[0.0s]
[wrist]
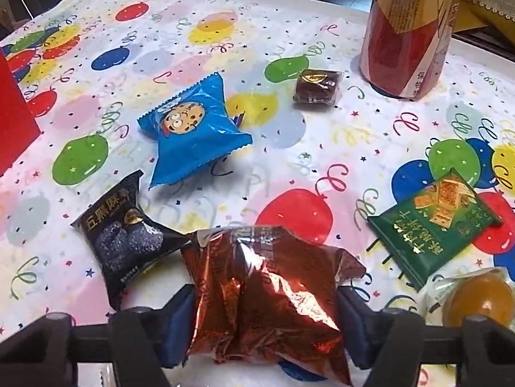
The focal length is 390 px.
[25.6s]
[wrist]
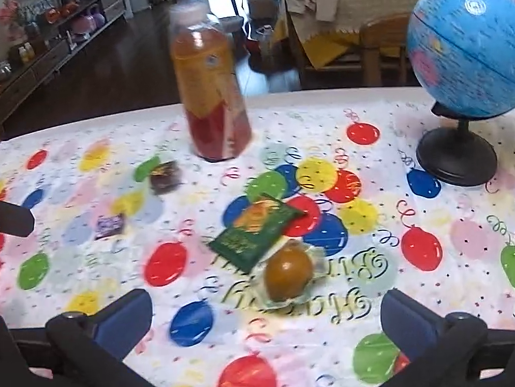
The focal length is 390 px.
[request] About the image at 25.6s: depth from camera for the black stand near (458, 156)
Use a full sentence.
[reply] The estimated depth of the black stand near (458, 156) from the camera is 384 millimeters.
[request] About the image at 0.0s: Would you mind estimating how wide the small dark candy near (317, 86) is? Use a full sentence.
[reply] Measured across, the small dark candy near (317, 86) comes to 32 millimeters.
